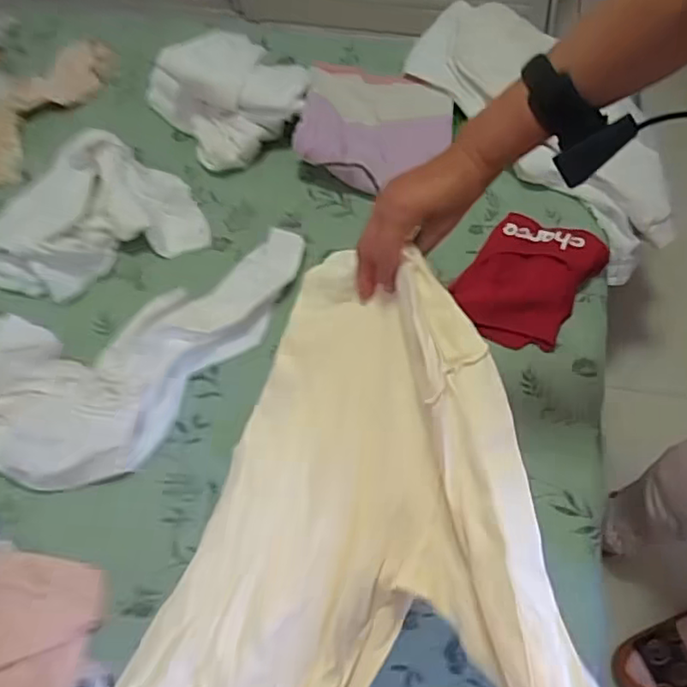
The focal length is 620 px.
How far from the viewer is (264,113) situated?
1.085m

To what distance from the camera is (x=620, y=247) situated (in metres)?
1.003

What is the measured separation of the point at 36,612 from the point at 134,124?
2.725 ft

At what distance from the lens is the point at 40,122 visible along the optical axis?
124.6 centimetres

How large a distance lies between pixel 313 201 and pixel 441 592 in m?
0.750

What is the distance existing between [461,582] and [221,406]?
0.512m

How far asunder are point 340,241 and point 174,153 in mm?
373

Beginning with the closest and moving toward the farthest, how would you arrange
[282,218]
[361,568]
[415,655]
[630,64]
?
[630,64] < [361,568] < [415,655] < [282,218]

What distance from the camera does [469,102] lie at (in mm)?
1072

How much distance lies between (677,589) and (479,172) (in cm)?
96.8

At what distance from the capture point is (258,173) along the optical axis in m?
1.125

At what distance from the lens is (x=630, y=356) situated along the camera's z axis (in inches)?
51.53

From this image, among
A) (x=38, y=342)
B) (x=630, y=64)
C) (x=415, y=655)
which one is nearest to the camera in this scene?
(x=630, y=64)

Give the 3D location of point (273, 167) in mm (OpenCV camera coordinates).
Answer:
(-117, -316, 1128)

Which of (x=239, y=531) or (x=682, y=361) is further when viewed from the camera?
(x=682, y=361)

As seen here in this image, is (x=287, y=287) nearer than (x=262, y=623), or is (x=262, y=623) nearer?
(x=262, y=623)

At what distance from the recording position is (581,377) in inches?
33.81

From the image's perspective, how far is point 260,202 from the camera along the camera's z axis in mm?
1101

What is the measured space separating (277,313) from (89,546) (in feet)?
1.229

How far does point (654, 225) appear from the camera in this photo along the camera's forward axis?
3.190ft

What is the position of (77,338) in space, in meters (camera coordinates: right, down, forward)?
(-0.371, -0.014, 0.998)

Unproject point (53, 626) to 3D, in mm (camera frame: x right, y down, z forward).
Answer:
(-316, 316, 822)

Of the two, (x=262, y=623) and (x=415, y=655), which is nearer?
(x=262, y=623)
